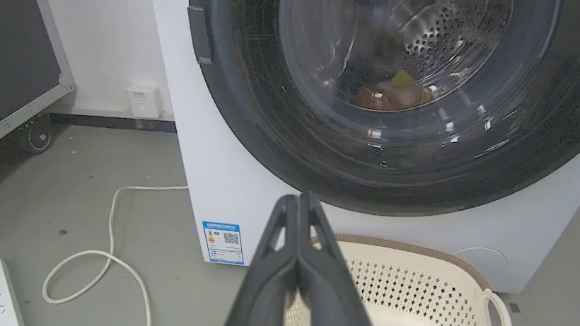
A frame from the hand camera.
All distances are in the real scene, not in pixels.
the spot at (64, 51) / the spot at (90, 73) distance: 93 mm
camera-nearest of the spot at (90, 73) and the spot at (492, 46): the spot at (492, 46)
depth order the spot at (389, 266) vs the spot at (122, 159) - farther: the spot at (122, 159)
